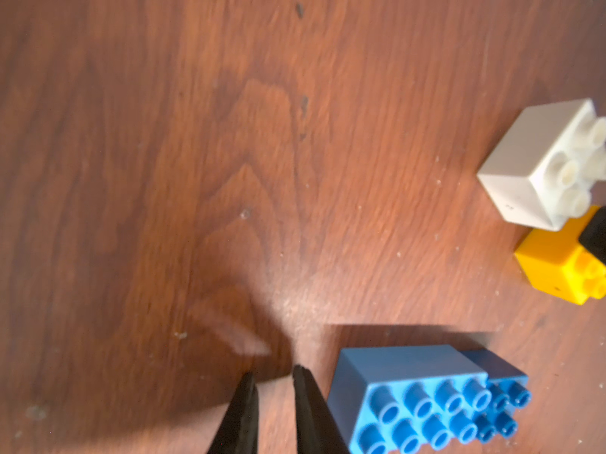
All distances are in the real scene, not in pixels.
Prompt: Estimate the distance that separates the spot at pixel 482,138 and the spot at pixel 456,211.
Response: Roughly 2.7 centimeters.

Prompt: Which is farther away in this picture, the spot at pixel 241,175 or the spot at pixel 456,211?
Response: The farther one is the spot at pixel 456,211.

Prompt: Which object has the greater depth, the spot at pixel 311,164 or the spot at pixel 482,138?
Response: The farther one is the spot at pixel 482,138.

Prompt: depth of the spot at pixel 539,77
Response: 10.8 centimeters from the camera.

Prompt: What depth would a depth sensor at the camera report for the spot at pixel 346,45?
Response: 7.6 centimeters.

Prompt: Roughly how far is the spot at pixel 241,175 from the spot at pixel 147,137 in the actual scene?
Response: It comes to 2.6 centimeters.

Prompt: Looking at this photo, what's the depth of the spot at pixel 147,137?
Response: I'd estimate 6.2 centimeters.

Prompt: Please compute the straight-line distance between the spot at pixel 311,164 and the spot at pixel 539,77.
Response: ~10.0 centimeters

